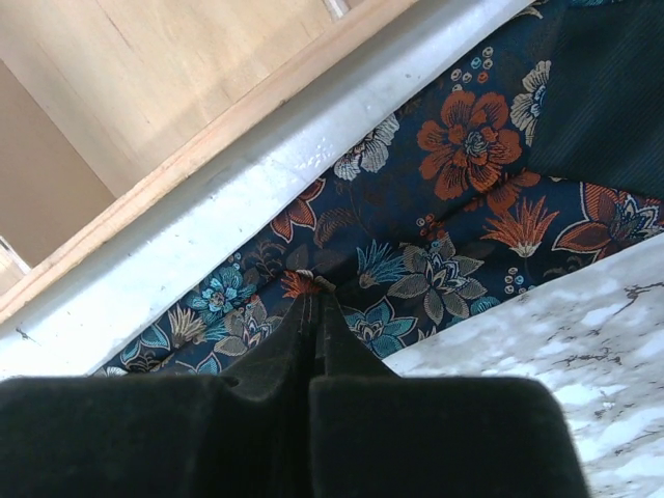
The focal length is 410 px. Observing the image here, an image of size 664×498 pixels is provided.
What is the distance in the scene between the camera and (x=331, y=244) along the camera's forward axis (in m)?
0.145

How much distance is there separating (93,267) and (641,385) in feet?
0.736

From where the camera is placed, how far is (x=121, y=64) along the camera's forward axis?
0.133 metres

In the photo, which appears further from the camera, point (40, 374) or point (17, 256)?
point (40, 374)

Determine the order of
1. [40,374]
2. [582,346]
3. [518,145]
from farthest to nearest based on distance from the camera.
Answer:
[40,374] > [582,346] > [518,145]

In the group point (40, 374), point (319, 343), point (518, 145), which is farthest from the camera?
point (40, 374)

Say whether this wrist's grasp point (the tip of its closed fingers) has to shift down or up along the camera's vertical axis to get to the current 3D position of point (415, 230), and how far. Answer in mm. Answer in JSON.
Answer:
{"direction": "up", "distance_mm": 27}

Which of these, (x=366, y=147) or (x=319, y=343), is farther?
(x=366, y=147)

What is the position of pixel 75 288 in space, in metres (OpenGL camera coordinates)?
(-0.115, -0.016, -0.179)

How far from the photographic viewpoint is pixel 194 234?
0.521 feet

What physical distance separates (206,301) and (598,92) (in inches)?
5.94

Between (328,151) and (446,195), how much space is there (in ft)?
0.137

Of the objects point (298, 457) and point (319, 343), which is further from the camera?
point (319, 343)

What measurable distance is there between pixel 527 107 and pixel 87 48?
0.141 m

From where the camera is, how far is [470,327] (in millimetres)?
155

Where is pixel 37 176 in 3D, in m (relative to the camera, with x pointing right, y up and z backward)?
(-0.096, 0.024, -0.130)

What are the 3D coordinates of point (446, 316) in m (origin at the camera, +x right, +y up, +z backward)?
(0.041, -0.024, -0.150)

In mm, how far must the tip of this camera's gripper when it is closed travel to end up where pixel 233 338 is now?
45

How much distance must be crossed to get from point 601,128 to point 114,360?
0.214 meters

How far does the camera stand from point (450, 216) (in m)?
0.135

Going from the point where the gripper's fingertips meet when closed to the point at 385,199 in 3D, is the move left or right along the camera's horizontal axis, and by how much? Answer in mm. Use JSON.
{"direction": "right", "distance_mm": 22}

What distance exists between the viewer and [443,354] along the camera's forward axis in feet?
0.529

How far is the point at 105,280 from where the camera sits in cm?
17.4

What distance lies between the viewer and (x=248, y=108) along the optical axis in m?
0.088

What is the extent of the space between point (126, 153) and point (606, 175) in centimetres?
15.9

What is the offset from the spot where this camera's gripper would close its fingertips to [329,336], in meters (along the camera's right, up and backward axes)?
(0.004, -0.001, 0.049)

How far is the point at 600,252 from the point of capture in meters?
0.132
